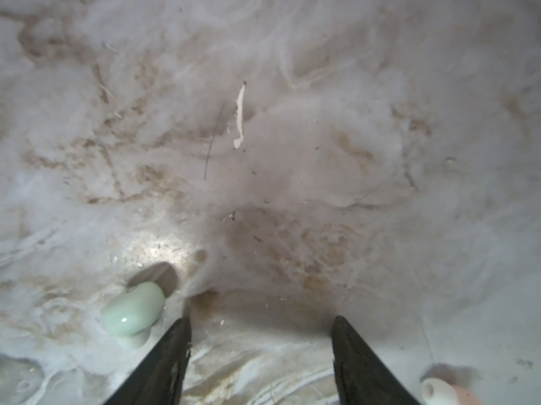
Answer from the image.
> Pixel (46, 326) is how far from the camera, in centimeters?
About 9.3 centimeters from the camera.
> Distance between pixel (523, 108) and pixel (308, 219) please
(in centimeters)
Approximately 7.8 centimeters.
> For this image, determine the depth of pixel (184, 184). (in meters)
Roughly 0.080 meters from the viewpoint.
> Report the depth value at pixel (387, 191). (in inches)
Around 3.3 inches.
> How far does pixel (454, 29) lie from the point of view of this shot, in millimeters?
About 71 millimeters from the camera.
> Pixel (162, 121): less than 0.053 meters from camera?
Nope.
